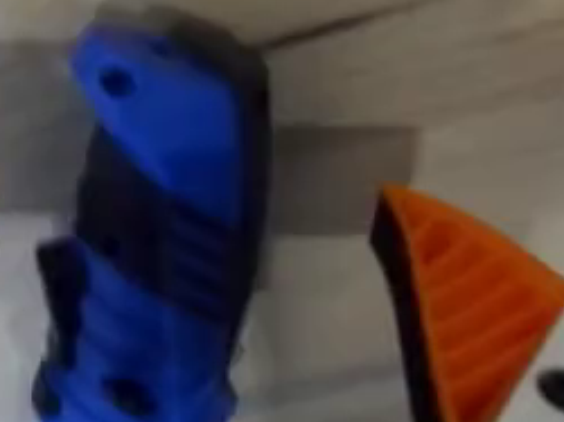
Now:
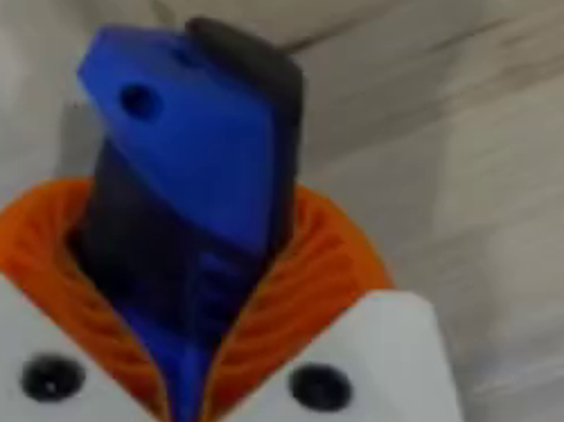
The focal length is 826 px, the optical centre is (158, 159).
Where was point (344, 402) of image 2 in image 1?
on the gripper
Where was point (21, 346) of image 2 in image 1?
on the gripper
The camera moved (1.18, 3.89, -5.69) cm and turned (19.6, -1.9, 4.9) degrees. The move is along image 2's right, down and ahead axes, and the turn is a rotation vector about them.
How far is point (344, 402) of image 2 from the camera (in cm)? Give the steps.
In image 1: it moves with the camera, so can't triangulate
Depth ≈ 11.8 cm
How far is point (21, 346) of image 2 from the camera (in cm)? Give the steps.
In image 1: it moves with the camera, so can't triangulate
Depth ≈ 12.3 cm
